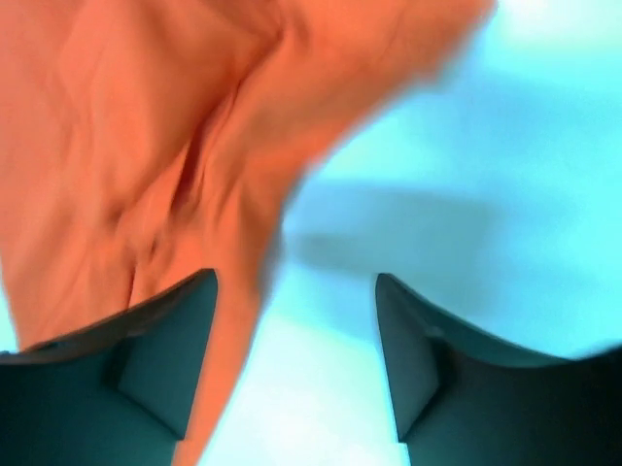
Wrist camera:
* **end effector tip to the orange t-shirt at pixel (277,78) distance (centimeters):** 8.6
